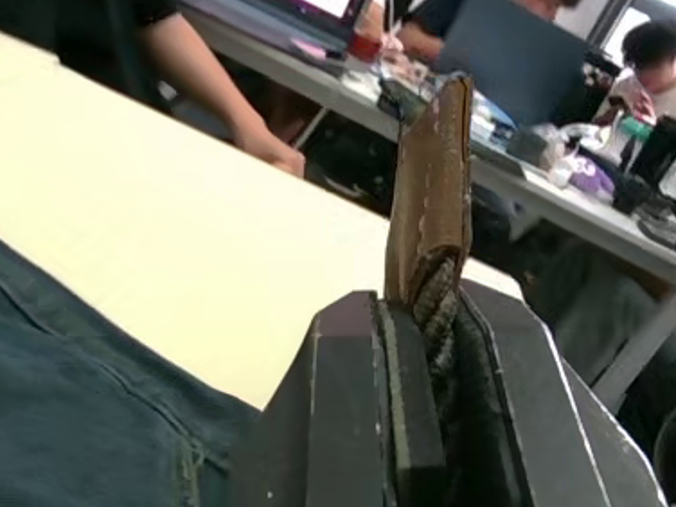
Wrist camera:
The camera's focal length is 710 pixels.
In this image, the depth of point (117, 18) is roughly 85.5 centimetres.
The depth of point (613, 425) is 6.4 centimetres.
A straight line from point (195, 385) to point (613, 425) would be 24.2 centimetres long.
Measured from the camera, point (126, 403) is 26.7 centimetres away.
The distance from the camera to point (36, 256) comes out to 33.4 centimetres.
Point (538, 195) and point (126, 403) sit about 118.7 centimetres from each other.
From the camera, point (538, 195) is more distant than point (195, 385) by 105.7 centimetres.
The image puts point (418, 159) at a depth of 9.1 centimetres.
